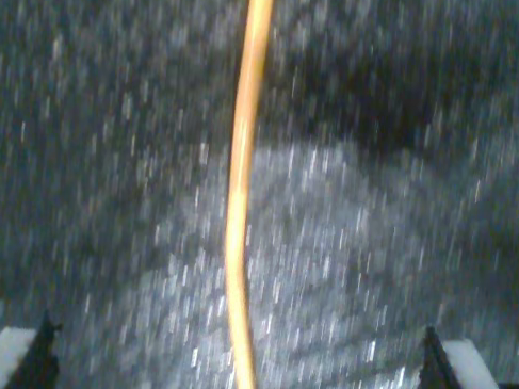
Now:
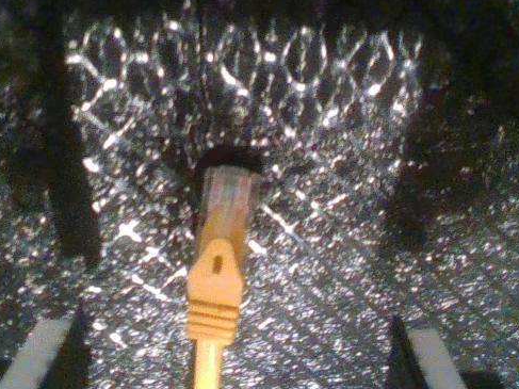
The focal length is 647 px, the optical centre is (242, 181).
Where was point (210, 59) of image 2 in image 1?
out of view
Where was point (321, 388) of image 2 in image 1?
[373, 1]
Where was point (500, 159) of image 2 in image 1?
out of view
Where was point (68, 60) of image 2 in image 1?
out of view
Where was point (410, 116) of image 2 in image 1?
out of view
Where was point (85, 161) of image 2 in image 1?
out of view
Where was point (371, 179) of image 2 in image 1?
out of view
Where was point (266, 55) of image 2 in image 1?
out of view
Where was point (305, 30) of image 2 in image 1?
out of view
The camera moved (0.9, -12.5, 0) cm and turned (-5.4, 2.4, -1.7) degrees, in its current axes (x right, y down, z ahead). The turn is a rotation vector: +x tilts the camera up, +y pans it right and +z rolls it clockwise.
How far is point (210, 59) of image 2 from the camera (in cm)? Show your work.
Same point in image 1: out of view, so can't triangulate
Estimated depth ≈ 12.1 cm
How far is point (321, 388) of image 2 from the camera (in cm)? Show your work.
Same point in image 1: (373, 1)
Lens distortion: small
With the camera's turn undone = (373, 1) rotated by (5.4, -2.4, 1.7) degrees = (355, -61)
Disparity in y = -61 - 388 = -449 px
Pixels from centre = -61 - 181 = -242 px
Depth = (focal length · move down - pixels from centre · move ahead) / disparity = (647 · (-12.5) - (-242) · 0) / (-449) = (-8087.5 - 0) / (-449) = -8087.5 / (-449) = 18.0 cm
